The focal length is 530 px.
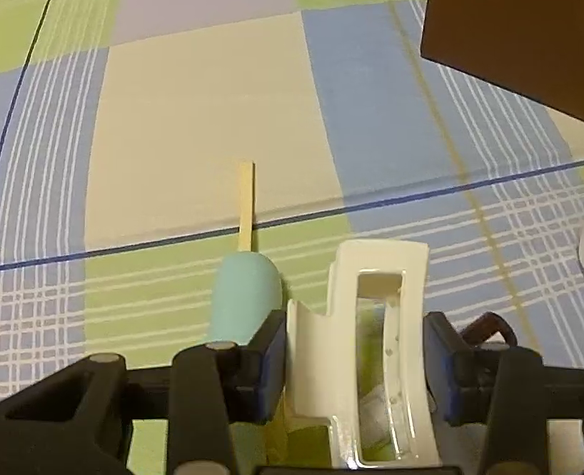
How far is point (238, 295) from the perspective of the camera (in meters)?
0.227

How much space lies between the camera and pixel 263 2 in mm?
377

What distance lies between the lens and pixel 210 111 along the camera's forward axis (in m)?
0.323

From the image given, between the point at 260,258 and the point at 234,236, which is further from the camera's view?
the point at 234,236

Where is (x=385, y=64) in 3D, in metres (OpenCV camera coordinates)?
(0.060, -0.115, 0.336)

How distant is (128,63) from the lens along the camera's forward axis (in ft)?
1.148

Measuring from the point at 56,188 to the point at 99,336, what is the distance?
3.98 inches

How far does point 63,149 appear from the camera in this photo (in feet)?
1.031

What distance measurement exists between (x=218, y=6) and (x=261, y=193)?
7.01 inches

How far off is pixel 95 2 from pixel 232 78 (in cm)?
16.6

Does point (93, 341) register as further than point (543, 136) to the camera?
No

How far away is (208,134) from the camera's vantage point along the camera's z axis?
0.313 metres

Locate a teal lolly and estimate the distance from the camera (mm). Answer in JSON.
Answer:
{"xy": [243, 290], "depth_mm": 229}

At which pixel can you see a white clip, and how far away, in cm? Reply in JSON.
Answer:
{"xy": [373, 282], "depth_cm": 16.3}

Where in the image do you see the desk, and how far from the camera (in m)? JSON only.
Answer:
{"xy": [158, 96], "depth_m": 0.332}

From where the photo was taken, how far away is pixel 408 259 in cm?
16.2

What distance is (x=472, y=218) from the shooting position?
0.901 ft

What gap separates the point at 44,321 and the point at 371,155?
20.4cm

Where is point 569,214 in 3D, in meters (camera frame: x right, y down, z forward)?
(0.156, -0.011, 0.272)

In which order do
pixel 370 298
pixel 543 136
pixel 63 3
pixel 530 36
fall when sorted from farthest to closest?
1. pixel 63 3
2. pixel 543 136
3. pixel 530 36
4. pixel 370 298
